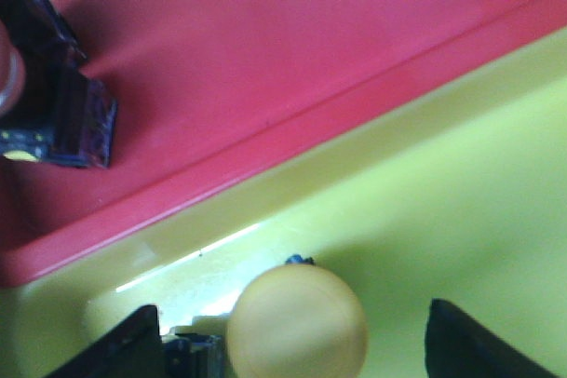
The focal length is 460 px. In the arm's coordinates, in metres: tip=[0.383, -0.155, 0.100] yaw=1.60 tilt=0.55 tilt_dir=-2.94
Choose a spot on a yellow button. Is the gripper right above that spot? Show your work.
Yellow button: at (297, 335)
Spot straight below the gripper: (306, 337)
Error right in the image ≈ -0.003 m
Error up in the image ≈ 0.001 m
Image right, in the arm's axes = (cos(yaw), sin(yaw)) = (cos(1.60), sin(1.60)) = (-0.029, 1.000)
Image up, in the arm's axes = (-sin(yaw), cos(yaw)) = (-1.000, -0.029)
Move = error right × image right + error up × image up = -0.003 × (-0.029, 1.000) + 0.001 × (-1.000, -0.029) = (-0.001, -0.003) m
New position = tip + move = (0.383, -0.155) + (-0.001, -0.003) = (0.382, -0.158) m
Distance to move = √((-0.001)² + (-0.003)²) = 0.003 m
Lined up (within 0.02 m)? 0.003 < 0.02, so yes
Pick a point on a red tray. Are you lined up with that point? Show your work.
Red tray: at (228, 87)
Spot straight below the gripper: (306, 337)
Error right in the image ≈ -0.040 m
Error up in the image ≈ 0.106 m
Image right, in the arm's axes = (cos(yaw), sin(yaw)) = (cos(1.60), sin(1.60)) = (-0.029, 1.000)
Image up, in the arm's axes = (-sin(yaw), cos(yaw)) = (-1.000, -0.029)
Move = error right × image right + error up × image up = -0.040 × (-0.029, 1.000) + 0.106 × (-1.000, -0.029) = (-0.105, -0.043) m
New position = tip + move = (0.383, -0.155) + (-0.105, -0.043) = (0.278, -0.198) m
Distance to move = √((-0.105)² + (-0.043)²) = 0.113 m
Lined up (within 0.02 m)? 0.113 ≥ 0.02, so no
